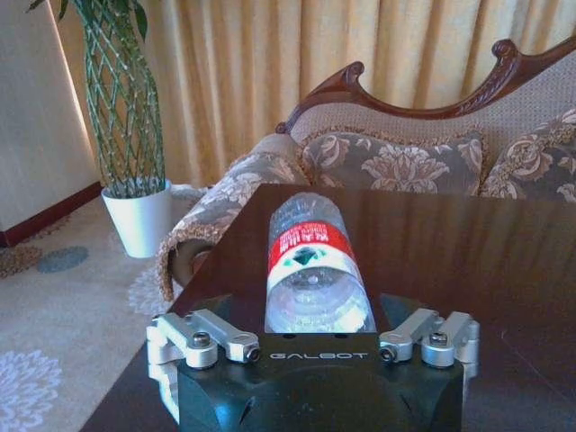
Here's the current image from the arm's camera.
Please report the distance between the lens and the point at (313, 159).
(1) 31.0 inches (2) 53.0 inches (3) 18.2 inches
(2) 53.0 inches
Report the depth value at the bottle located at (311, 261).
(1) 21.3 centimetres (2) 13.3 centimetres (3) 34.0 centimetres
(1) 21.3 centimetres
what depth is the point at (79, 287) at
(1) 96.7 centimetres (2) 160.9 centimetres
(2) 160.9 centimetres
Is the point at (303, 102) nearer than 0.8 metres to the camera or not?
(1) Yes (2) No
(2) No
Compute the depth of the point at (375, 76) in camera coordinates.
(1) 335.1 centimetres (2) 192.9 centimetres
(2) 192.9 centimetres
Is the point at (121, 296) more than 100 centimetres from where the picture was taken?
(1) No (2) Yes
(2) Yes
